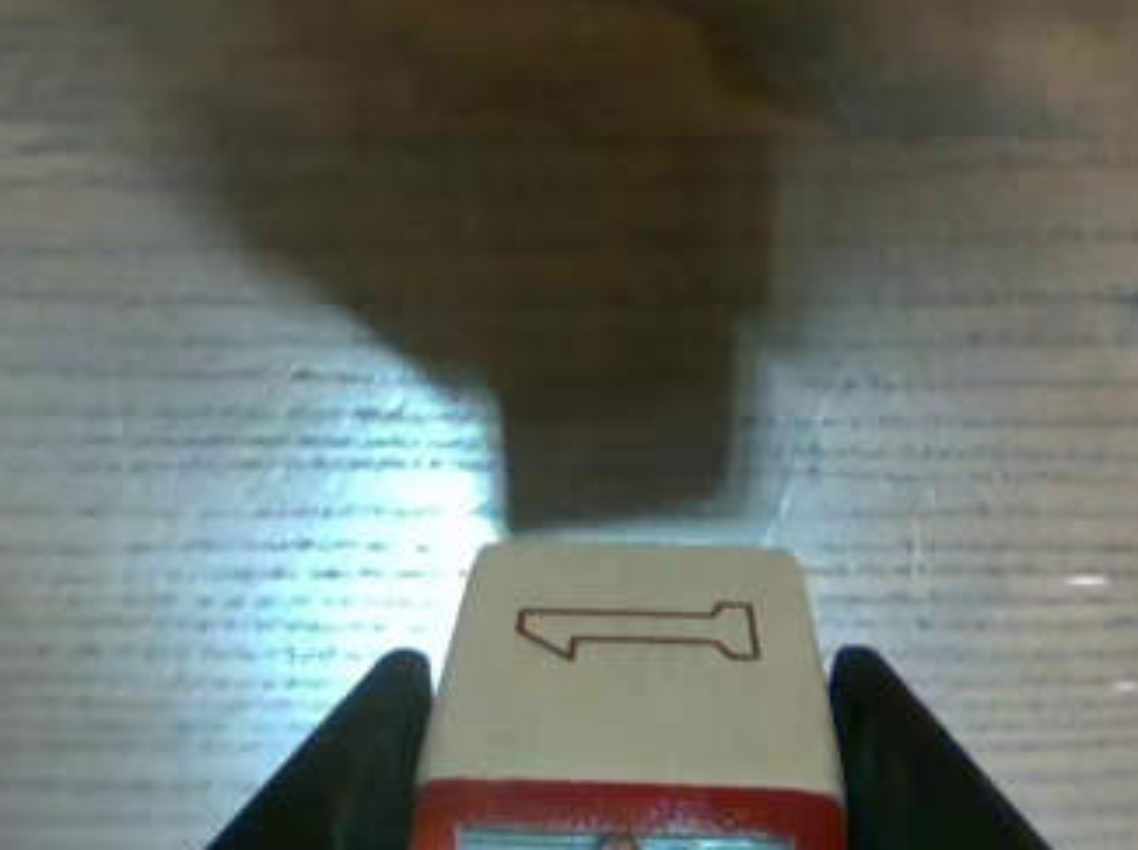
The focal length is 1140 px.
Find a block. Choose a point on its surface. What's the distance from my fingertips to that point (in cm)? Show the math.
Where the fingertips would meet: at (594, 721), depth ~ 9.5 cm
Block: at (625, 809), depth ~ 7.4 cm
Forward = object depth - fingertip depth = 7.4 - 9.5 = -2.1 cm
Right of the fingertips ~ 0.2 cm
Down from the fingertips ~ -0.1 cm
Straight-line distance = sqrt(forward**2 + right**2 + down**2) = sqrt((-2.1)**2 + 0.2**2 + (-0.1)**2) = 2.1 cm
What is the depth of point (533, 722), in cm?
7.9
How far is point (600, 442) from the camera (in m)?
0.122
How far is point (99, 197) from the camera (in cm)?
10.8
